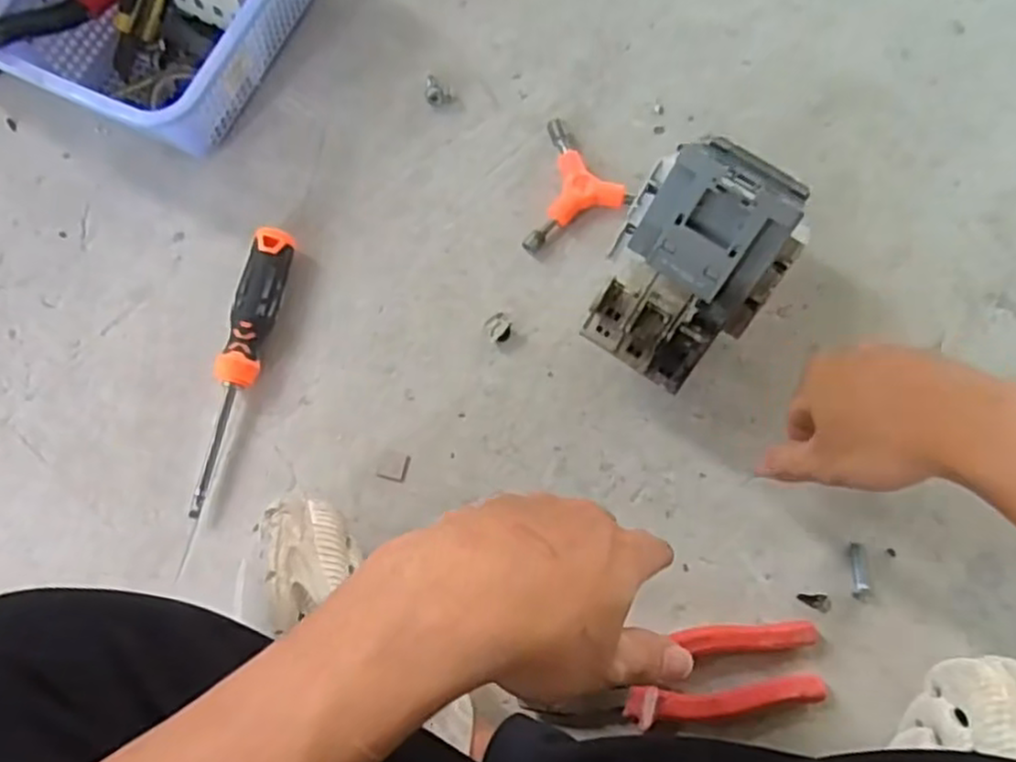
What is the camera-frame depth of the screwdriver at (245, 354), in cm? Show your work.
Edges: (278, 228), (192, 518)
Real span parallel to the image plane: about 20.4 cm
Span in pixels = sqrt((278 - 192)^2 + (518 - 228)^2) = 302 px
Focal length: about 740 px
Distance from the camera = focal length * real span / span in pixels = 740 * 20.4 / 302 = 50.0 cm
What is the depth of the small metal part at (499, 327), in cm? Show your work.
Edges: (497, 312), (497, 343)
Real span parallel to the image plane: about 2.2 cm
Span in pixels = 343 - 312 = 31 px
Distance from the camera = focal length * real span / span in pixels = 740 * 2.2 / 31 = 52.5 cm
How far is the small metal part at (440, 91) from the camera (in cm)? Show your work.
Edges: (434, 75), (434, 107)
Real span parallel to the image plane: about 2.5 cm
Span in pixels = 107 - 75 = 32 px
Distance from the camera = focal length * real span / span in pixels = 740 * 2.5 / 32 = 57.8 cm
